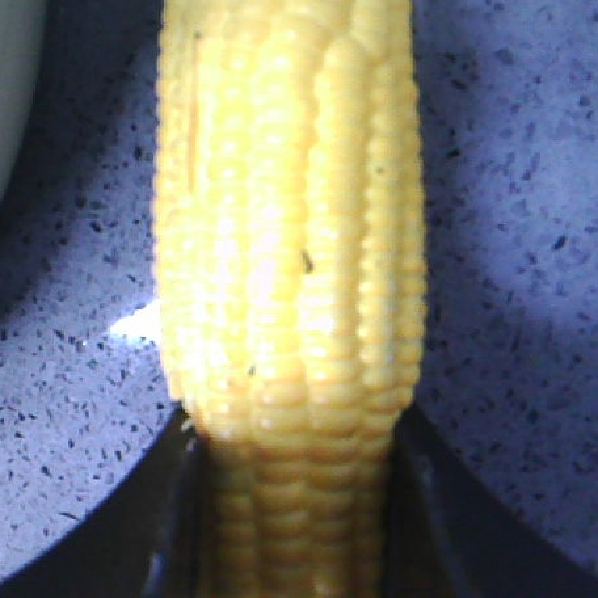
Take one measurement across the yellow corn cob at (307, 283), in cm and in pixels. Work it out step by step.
Actual size ~ 4.0 cm
Edges: (158, 283), (424, 283)
Size in the image = 424 - 158 = 266 px
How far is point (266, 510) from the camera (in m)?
0.09
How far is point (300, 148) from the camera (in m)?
0.09
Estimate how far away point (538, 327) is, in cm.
13.0
